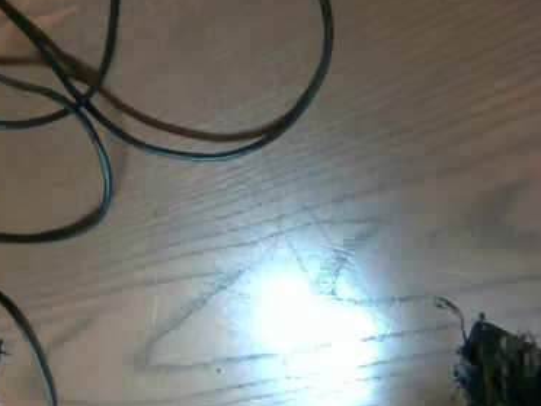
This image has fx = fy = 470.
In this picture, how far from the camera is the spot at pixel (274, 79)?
Approx. 257mm.

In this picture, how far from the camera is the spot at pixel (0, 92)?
Approx. 277mm.

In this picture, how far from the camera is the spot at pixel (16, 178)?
Approx. 292mm.

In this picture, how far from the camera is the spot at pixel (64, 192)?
Approx. 291mm.

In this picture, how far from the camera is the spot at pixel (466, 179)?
Approx. 261mm.

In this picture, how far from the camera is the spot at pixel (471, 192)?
Approx. 262mm.

